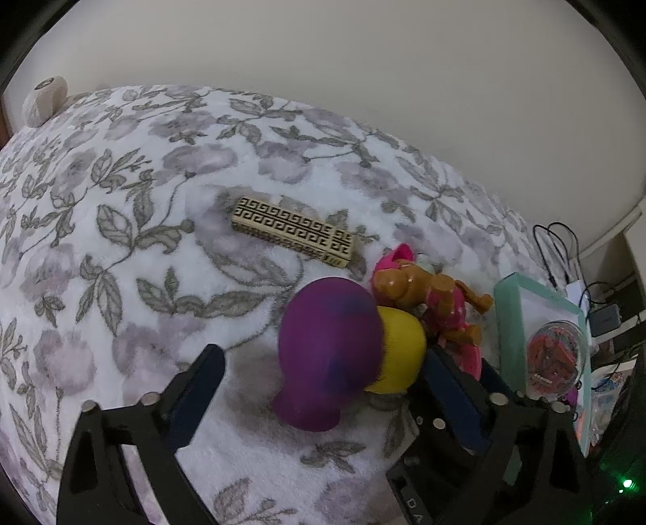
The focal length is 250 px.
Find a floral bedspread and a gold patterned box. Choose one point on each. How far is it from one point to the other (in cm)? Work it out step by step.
Floral bedspread: at (126, 268), depth ≈ 12.4 cm
Gold patterned box: at (313, 238), depth ≈ 15.3 cm
Gap in the image plane ≈ 12.2 cm
Depth gap = 15.3 - 12.4 = 2.9 cm
Total distance = sqrt(gap in the image plane^2 + depth gap^2) = sqrt(12.2^2 + 2.9^2) = 12.5 cm
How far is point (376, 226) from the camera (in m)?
0.187
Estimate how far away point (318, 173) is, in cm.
19.7
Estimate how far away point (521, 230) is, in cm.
27.6
